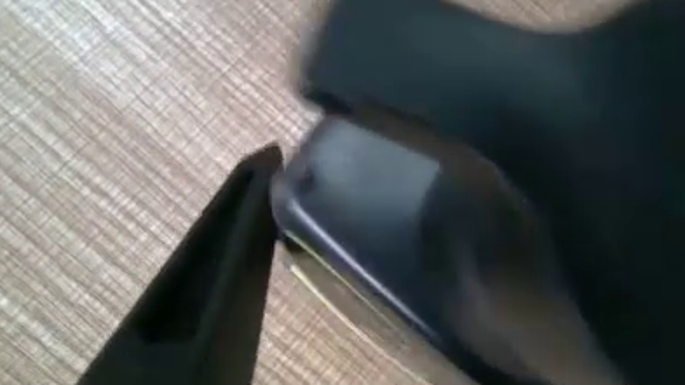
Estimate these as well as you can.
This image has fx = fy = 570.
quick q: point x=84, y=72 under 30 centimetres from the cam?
yep
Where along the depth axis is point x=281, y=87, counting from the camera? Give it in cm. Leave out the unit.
18.0
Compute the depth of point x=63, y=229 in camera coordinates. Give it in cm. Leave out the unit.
16.3
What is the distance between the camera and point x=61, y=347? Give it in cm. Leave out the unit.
15.6
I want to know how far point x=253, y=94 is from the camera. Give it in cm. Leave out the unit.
17.9
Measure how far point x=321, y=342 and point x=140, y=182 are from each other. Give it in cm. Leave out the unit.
6.8
